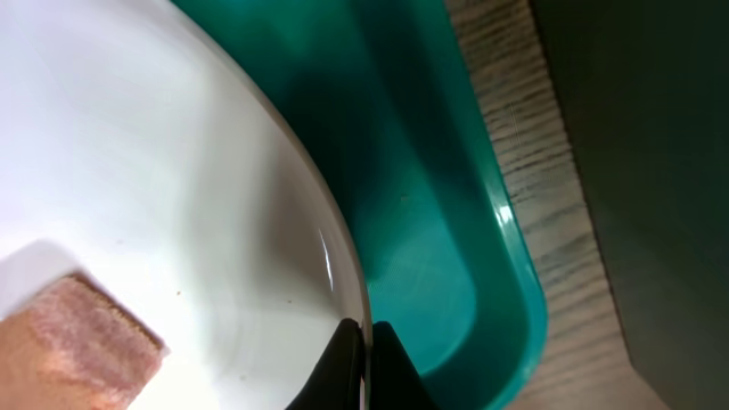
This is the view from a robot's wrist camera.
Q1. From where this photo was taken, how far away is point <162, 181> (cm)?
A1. I'd say 10 cm.

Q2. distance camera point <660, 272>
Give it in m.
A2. 0.08 m, roughly.

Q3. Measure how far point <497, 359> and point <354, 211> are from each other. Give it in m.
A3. Best guess: 0.06 m.

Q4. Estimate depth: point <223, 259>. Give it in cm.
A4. It's roughly 11 cm from the lens.

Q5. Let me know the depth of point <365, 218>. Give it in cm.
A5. It's about 10 cm away.

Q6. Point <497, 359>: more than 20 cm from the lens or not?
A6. no

